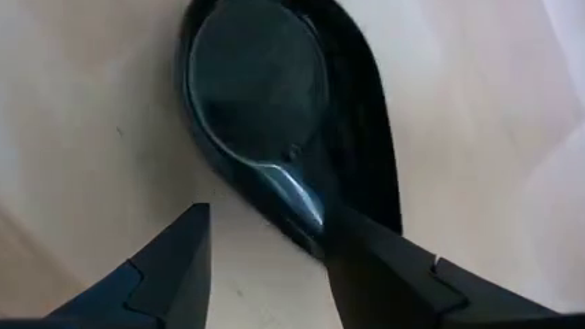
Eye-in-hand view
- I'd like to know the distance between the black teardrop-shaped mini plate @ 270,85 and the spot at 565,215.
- Looks like 5.0 inches.
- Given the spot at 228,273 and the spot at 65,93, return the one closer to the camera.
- Closer: the spot at 65,93
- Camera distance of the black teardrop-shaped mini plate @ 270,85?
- Approximately 4.2 inches.
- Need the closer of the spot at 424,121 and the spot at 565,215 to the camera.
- The spot at 424,121, it seems.
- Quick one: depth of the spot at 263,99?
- Close to 4.2 inches.
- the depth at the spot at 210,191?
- Roughly 4.3 inches.
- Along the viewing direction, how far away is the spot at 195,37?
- It's roughly 3.9 inches from the lens.
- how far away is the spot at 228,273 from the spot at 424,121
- approx 2.8 inches
